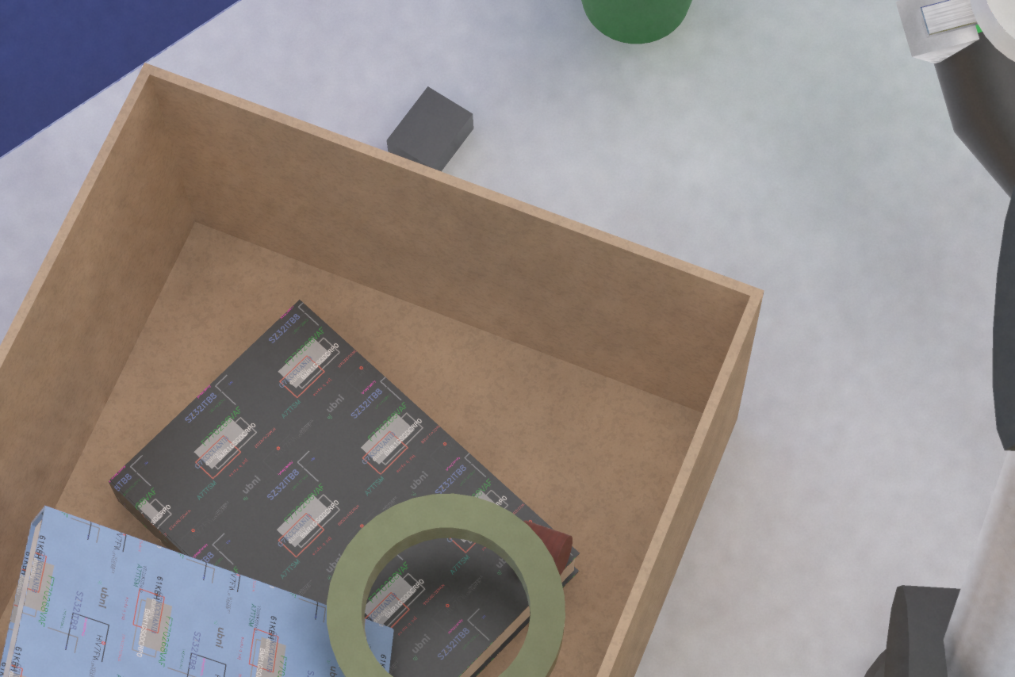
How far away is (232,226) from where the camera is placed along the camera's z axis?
1327mm

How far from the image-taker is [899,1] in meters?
1.143

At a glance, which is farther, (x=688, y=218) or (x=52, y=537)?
(x=688, y=218)

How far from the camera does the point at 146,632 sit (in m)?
1.147

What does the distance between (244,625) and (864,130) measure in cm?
42.8

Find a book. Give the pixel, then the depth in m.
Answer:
(316, 481), 1.259 m

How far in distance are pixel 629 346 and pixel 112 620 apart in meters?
0.285

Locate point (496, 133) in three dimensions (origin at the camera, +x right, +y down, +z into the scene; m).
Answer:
(-0.006, -0.107, 1.362)

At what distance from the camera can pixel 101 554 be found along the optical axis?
1.156 meters

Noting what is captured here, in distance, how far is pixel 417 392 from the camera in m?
1.308

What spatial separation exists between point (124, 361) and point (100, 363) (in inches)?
1.55

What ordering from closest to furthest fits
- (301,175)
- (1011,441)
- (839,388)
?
(1011,441) → (301,175) → (839,388)

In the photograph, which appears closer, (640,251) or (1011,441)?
(1011,441)

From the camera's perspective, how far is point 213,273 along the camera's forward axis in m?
1.333

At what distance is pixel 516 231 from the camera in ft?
3.882

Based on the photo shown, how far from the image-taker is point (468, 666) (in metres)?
1.225

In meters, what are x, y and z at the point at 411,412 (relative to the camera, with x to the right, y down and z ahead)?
(-0.047, 0.036, 1.271)

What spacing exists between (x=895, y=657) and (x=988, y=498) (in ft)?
0.579
